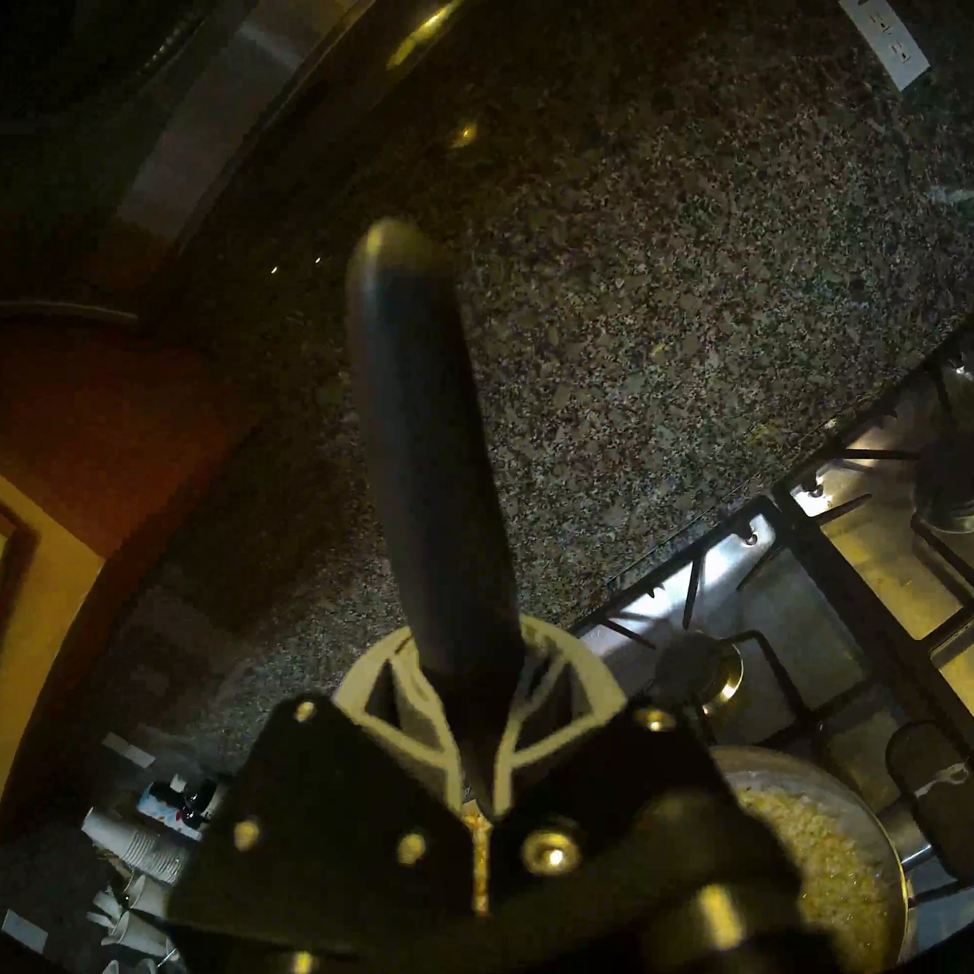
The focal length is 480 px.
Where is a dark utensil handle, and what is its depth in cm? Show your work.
Position in the image: (434, 495)
Opposite edges: (372, 492), (490, 467)
Span in pixels = sqrt((490 - 372)^2 + (492 - 467)^2) = 121 px
Real span: about 2.1 cm
Distance = focal length * real span / span in pixels = 480 * 2.1 / 121 = 8.3 cm
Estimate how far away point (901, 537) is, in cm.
35.0
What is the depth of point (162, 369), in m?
0.431
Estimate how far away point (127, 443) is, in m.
0.348
